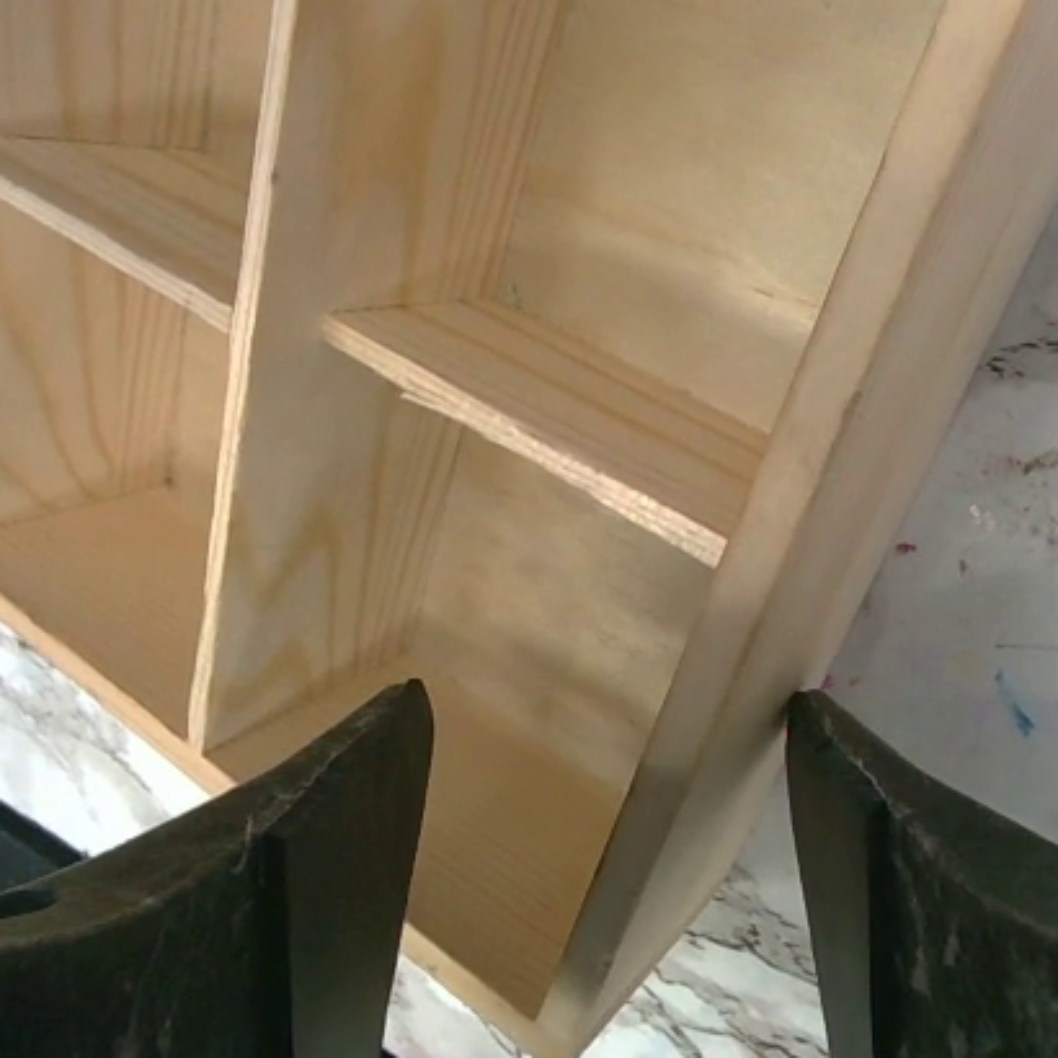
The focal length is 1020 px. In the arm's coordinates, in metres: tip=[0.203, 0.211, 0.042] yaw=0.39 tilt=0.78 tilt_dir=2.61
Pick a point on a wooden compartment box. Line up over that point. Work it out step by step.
Wooden compartment box: at (489, 326)
Spot straight below the gripper: (698, 653)
Error right in the image ≈ -0.027 m
Error up in the image ≈ 0.054 m
Image right, in the arm's axes = (cos(yaw), sin(yaw)) = (cos(0.39), sin(0.39)) = (0.925, 0.380)
Image up, in the arm's axes = (-sin(yaw), cos(yaw)) = (-0.380, 0.925)
Move = error right × image right + error up × image up = -0.027 × (0.925, 0.380) + 0.054 × (-0.380, 0.925) = (-0.045, 0.040) m
Goal = tip + move = (0.203, 0.211) + (-0.045, 0.040) = (0.158, 0.251) m
Length of the move = √((-0.045)² + 0.040²) = 0.060 m
Lined up before moving (within 0.02 m)? 0.060 ≥ 0.02, so no
